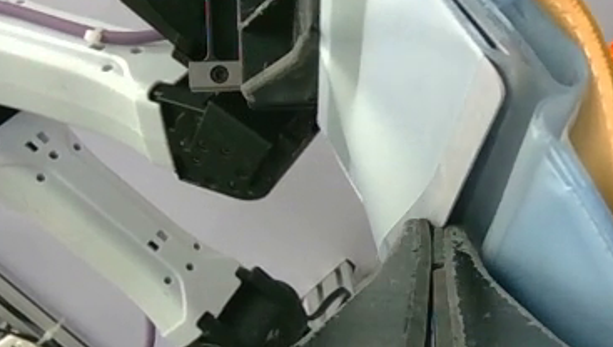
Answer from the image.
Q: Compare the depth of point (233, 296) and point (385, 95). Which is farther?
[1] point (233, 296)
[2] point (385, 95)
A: 1
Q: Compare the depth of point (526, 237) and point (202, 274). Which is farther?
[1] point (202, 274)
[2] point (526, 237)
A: 1
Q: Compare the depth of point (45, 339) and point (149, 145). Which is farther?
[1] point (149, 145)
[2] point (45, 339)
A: 2
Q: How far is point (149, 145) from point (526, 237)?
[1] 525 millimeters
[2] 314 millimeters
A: 2
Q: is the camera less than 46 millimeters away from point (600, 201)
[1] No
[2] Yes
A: 1
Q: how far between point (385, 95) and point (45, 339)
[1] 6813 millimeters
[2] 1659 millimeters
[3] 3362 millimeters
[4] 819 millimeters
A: 4
